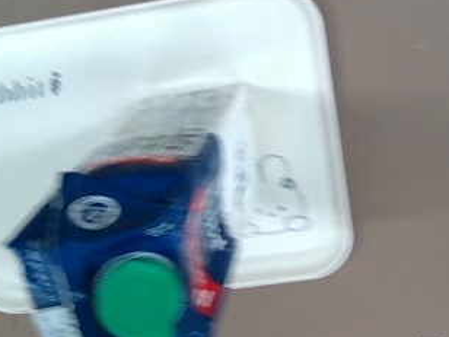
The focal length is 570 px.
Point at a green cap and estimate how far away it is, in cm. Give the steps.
Pixel: (139, 296)
Endpoints: (94, 303), (184, 303)
Apparent size = 184 - 94 = 90 px
Actual size ≈ 3.4 cm
Depth = focal length * actual size / apparent size = 570 * 3.4 / 90 = 21.5 cm
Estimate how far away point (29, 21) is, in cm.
38.9
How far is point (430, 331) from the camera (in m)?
0.453
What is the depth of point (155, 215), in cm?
22.1
